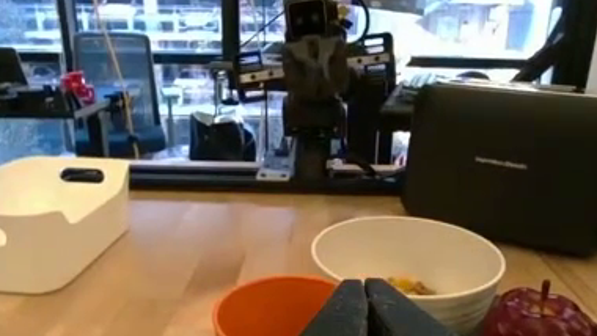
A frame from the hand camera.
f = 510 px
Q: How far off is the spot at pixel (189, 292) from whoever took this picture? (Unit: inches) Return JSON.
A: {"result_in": 18.9}
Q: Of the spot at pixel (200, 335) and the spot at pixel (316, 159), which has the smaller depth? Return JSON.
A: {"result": "spot at pixel (200, 335)"}
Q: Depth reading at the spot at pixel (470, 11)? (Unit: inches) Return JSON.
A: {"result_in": 139.7}
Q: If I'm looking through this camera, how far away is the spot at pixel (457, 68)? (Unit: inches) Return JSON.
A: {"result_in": 142.6}
